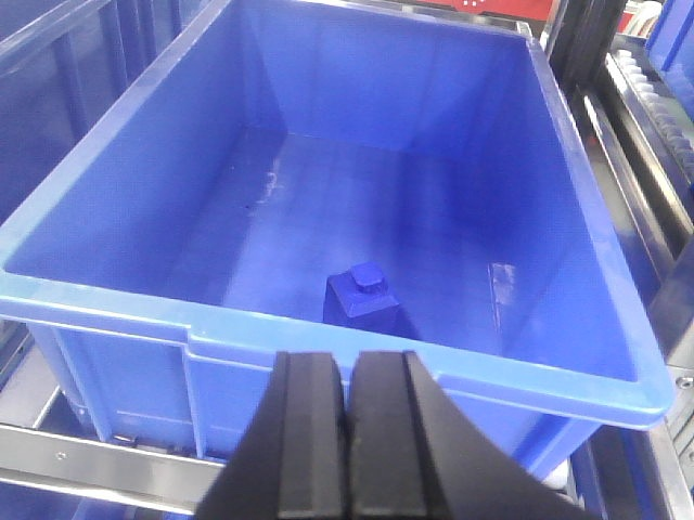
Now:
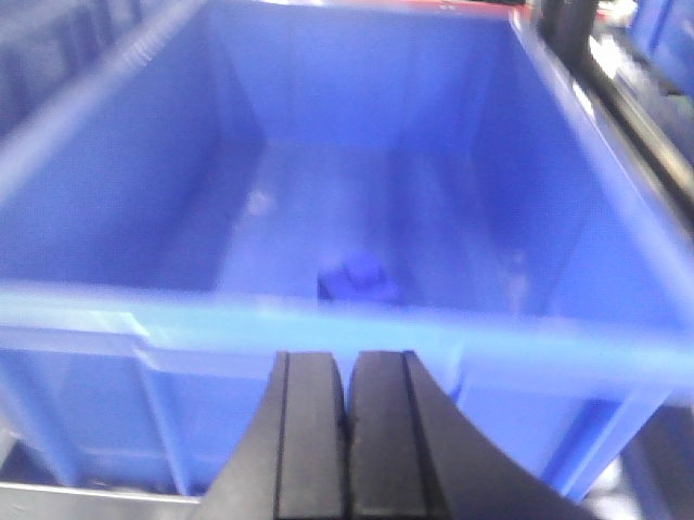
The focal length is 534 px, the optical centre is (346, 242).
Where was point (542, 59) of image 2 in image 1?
[549, 86]
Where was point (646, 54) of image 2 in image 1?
[661, 72]
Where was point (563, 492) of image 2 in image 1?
hidden
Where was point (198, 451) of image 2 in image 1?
[216, 422]
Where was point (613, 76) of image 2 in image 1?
[624, 92]
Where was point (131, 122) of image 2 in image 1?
[170, 120]
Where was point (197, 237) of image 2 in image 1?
[218, 223]
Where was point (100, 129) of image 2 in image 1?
[144, 128]
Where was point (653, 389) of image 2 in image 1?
[595, 412]
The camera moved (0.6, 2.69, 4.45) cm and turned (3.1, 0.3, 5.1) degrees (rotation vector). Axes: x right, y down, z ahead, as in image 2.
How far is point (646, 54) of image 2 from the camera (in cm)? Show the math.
Same point in image 1: (661, 72)
Lens distortion: small
Corrected for the turn = (661, 72) rotated by (-3.1, -0.3, -5.1) degrees = (637, 77)
Disparity in y = 77 - 54 = 23 px
Pixels from centre = 77 - 242 = -165 px
Depth = (focal length * move down - pixels from centre * move ahead) / disparity = (534 * 2.69 - (-165) * 4.45) / 23 = (1436.46 - (-734.25)) / 23 = 2170.71 / 23 = 94.4 cm
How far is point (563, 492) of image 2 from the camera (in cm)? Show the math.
Same point in image 1: hidden, so can't triangulate
Estimated depth ≈ 28.2 cm
